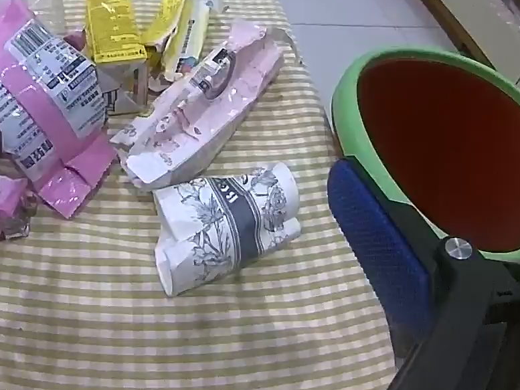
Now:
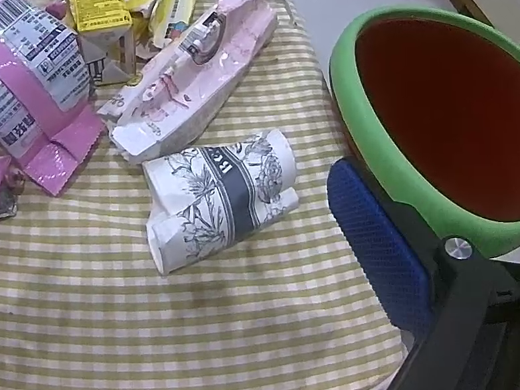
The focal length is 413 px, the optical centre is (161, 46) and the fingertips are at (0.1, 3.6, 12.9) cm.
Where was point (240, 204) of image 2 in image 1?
[246, 232]
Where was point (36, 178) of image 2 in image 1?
[50, 202]
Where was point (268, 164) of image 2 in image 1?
[273, 195]
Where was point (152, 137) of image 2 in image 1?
[163, 166]
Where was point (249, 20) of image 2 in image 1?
[257, 58]
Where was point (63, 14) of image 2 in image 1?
[82, 45]
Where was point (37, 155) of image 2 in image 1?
[51, 179]
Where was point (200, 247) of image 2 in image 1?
[208, 270]
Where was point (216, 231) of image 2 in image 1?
[223, 256]
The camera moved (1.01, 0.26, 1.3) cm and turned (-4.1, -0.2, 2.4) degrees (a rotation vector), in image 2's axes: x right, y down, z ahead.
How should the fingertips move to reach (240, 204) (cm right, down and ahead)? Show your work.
Match in image 1: (246, 232)
Lens distortion: too large to triangulate
Depth by eye ~ 18.7 cm
Right of the camera ~ 3.8 cm
Down from the camera ~ 7.7 cm
Offset = (right, down, depth) - fingertips = (3.8, 7.7, 18.7) - (0.1, 3.6, 12.9) = (3.7, 4.1, 5.8) cm
Would the fingertips close on that exact spot? no
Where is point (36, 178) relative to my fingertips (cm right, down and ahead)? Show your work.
Match in image 1: (50, 202)
Lens distortion: noticeable, but triangulation still works here
Corrected for the turn = (50, 202) rotated by (4.1, 0.2, -2.4) degrees = (60, 173)
Shift in x = 60 - 36 = 24 px
Pixels from centre = 60 - 161 = -101 px
Depth = (focal length * move right - pixels from centre * move ahead) / shift = (413 * 1.01 - (-101) * 1.3) / 24 = (417.13 - (-131.3)) / 24 = 548.43 / 24 = 22.9 cm
Right of the camera ~ -7.4 cm
Down from the camera ~ 7.9 cm
Offset = (right, down, depth) - fingertips = (-7.4, 7.9, 22.9) - (0.1, 3.6, 12.9) = (-7.5, 4.3, 10.0) cm
Would the fingertips close on that exact spot? no
